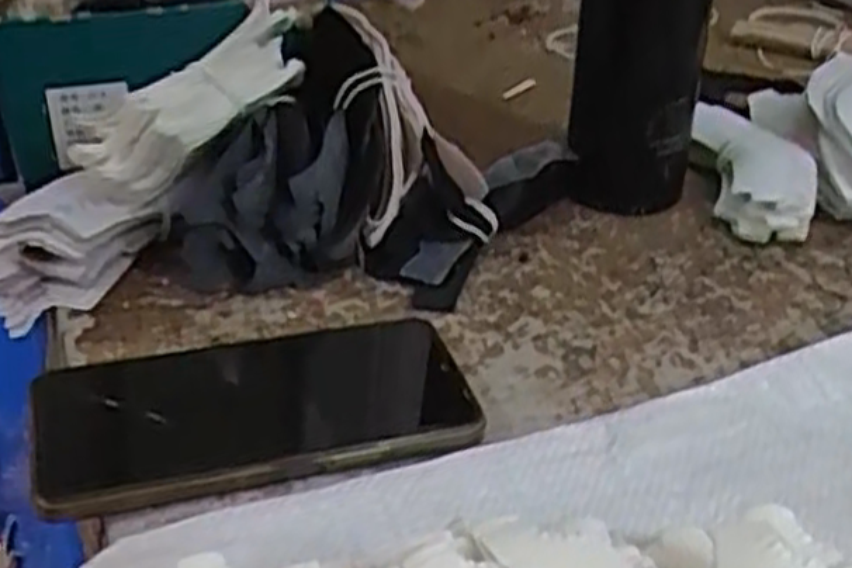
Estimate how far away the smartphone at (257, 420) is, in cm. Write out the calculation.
Edges: (32, 449), (468, 383)
Actual size across the line of sight ≈ 17.0 cm
Size in pixels = sqrt((468 - 32)^2 + (449 - 383)^2) = 441 px
Focal length ≈ 1060 px
Depth = focal length * actual size / size in pixels = 1060 * 17.0 / 441 = 40.9 cm
